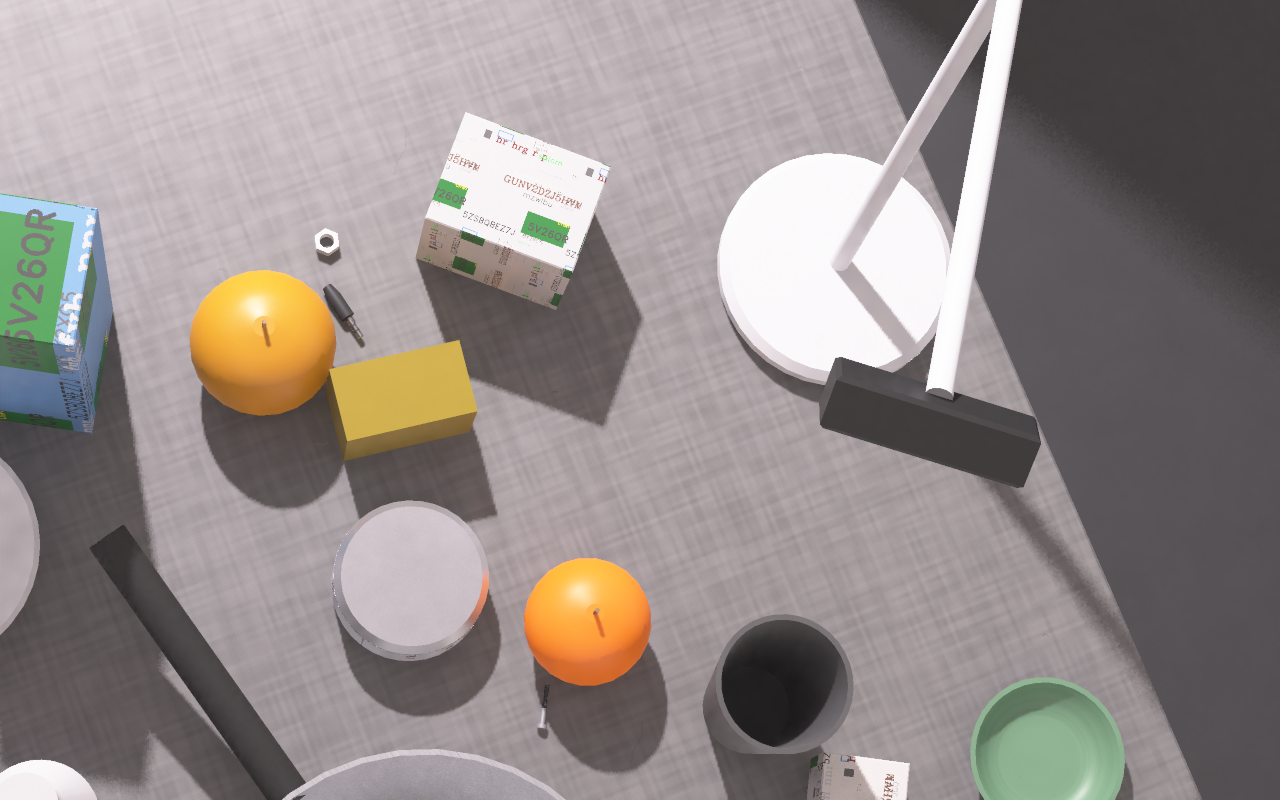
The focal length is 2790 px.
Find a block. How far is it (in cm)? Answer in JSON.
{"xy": [401, 400], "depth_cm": 152.0}
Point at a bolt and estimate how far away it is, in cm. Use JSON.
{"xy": [544, 708], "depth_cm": 154.3}
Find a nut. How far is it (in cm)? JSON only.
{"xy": [326, 234], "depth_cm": 158.5}
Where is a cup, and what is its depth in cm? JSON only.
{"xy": [778, 687], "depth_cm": 156.5}
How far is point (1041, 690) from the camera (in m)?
1.58
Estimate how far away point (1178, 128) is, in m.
2.56
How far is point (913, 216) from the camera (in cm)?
162.5
